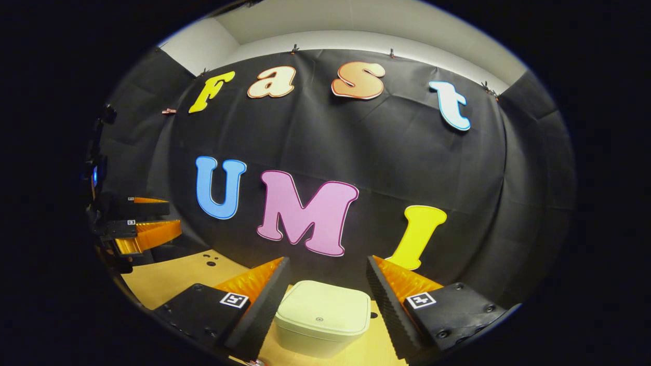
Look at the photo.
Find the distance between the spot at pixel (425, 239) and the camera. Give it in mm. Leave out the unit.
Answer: 455
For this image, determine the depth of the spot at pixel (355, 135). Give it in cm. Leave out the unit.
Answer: 51.2
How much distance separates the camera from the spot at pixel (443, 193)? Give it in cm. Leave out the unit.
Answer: 44.0
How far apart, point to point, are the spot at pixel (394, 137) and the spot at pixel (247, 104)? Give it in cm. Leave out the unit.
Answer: 61.3
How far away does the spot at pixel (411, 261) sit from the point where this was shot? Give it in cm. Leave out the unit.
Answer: 47.1
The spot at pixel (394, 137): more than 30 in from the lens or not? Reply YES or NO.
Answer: NO
